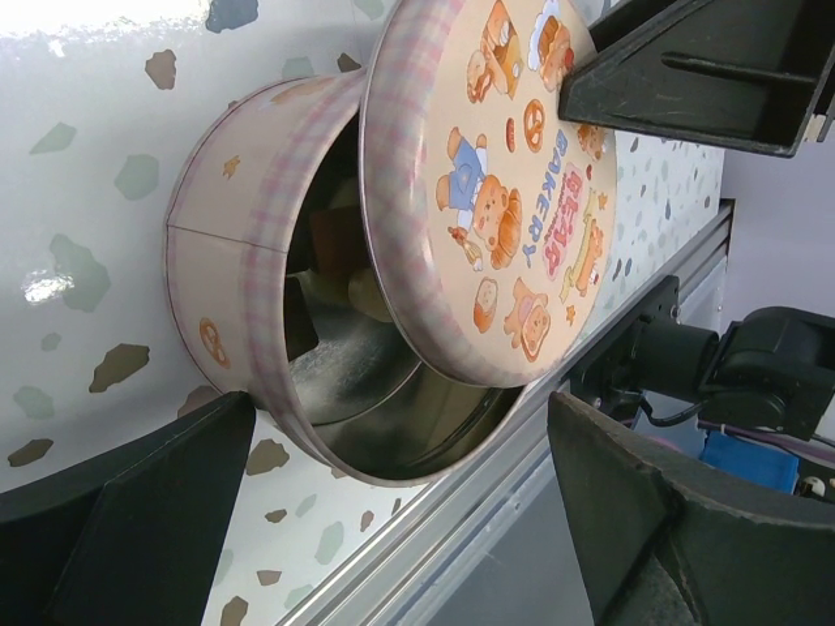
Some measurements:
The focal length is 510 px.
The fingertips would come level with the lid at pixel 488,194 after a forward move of 3.9 centimetres.
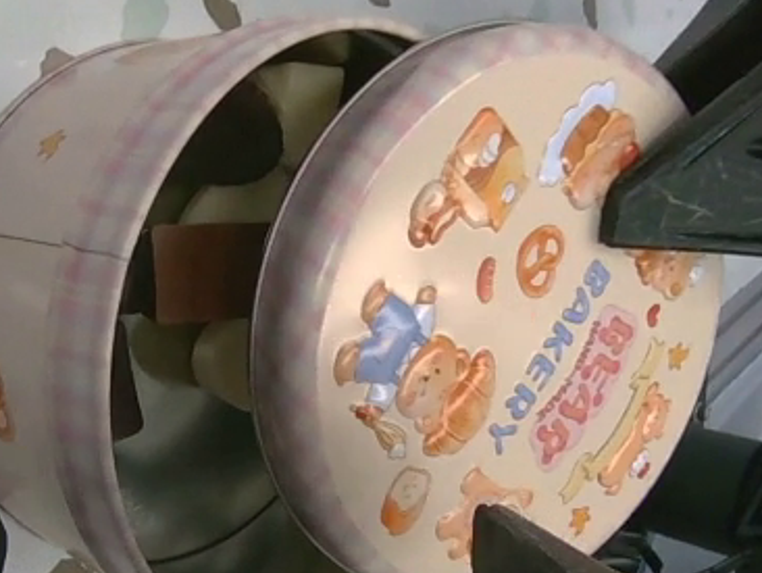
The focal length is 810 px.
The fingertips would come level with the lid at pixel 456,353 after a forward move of 3.4 centimetres.
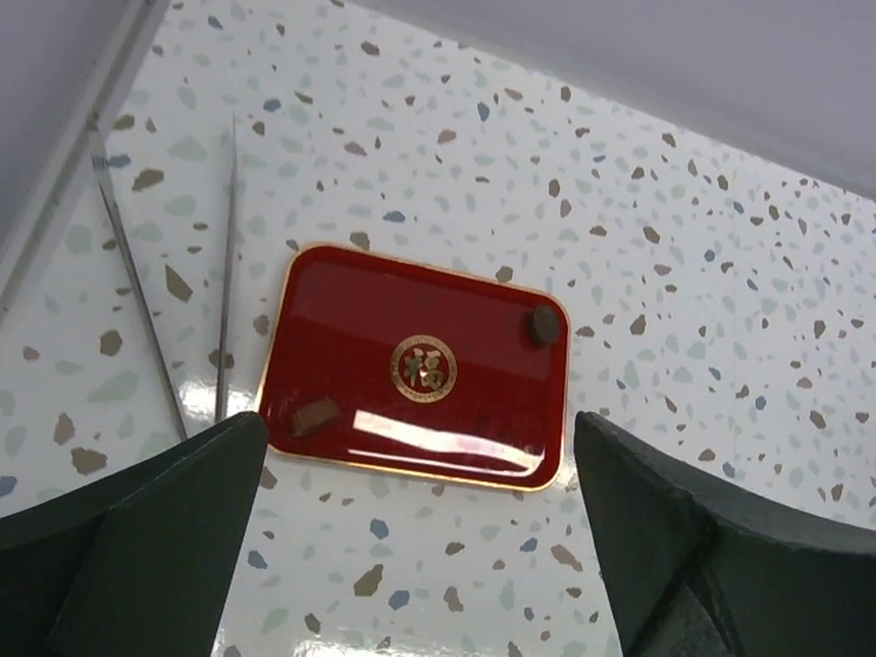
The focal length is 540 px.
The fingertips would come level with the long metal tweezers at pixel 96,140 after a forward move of 31.2 centimetres.
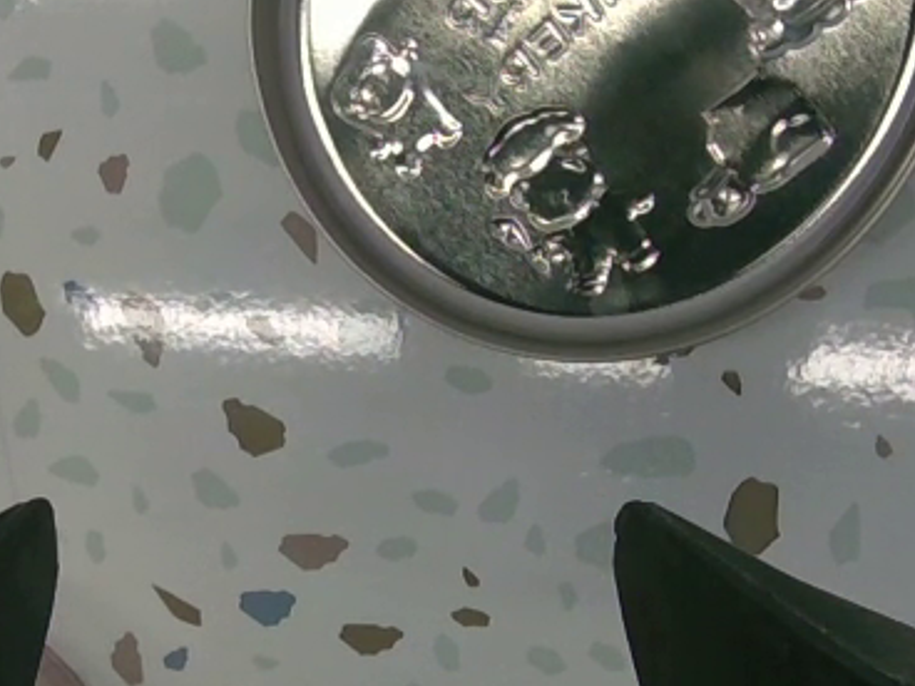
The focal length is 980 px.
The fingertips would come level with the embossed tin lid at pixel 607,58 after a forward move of 10.3 centimetres.
